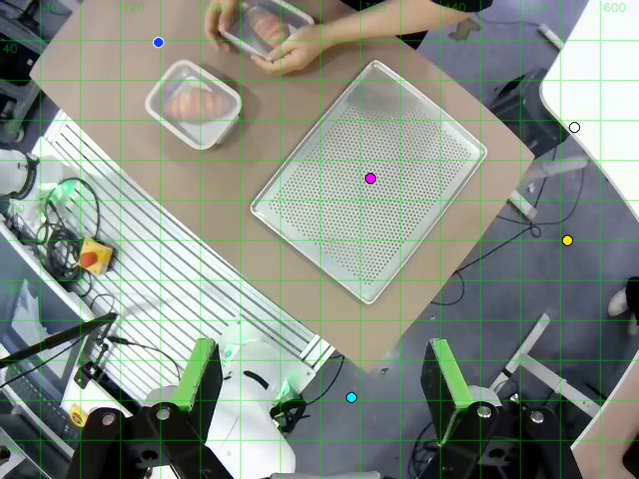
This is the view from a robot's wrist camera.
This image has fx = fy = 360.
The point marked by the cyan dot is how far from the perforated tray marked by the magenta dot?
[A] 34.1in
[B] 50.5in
[B] 50.5in
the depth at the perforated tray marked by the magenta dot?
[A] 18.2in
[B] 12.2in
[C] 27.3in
[C] 27.3in
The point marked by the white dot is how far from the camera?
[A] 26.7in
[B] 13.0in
[A] 26.7in
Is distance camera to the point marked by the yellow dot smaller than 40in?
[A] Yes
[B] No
[B] No
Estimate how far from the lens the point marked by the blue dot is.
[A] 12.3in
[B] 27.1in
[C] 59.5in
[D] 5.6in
[B] 27.1in
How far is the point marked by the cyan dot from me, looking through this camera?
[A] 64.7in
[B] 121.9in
[A] 64.7in
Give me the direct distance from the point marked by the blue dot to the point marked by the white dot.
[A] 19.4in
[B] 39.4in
[B] 39.4in
